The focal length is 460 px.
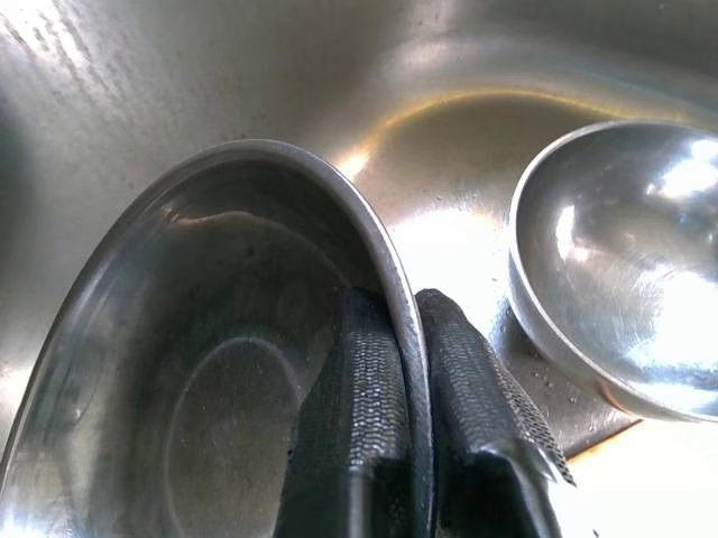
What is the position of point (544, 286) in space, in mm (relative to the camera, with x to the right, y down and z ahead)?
(97, 12, 236)

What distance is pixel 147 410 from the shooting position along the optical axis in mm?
166

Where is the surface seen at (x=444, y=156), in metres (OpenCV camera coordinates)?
(0.057, -0.070, 0.302)

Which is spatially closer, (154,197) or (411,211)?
(154,197)

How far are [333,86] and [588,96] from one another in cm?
17.7

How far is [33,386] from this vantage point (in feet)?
0.518

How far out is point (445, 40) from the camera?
30.5cm

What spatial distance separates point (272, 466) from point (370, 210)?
0.087 m

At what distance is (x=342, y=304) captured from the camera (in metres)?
0.085

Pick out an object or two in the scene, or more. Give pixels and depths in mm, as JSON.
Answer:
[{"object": "smaller steel bowl", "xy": [623, 269], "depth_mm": 243}]

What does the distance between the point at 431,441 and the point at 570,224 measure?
21.1cm

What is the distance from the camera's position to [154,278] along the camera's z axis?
0.166 metres

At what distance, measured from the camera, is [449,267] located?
0.876ft

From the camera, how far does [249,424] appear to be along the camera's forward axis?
0.146 m

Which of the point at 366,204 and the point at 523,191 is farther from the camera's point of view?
the point at 523,191

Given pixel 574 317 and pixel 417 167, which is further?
pixel 417 167

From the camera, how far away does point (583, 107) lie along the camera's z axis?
12.29 inches

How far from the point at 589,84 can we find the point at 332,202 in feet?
0.950
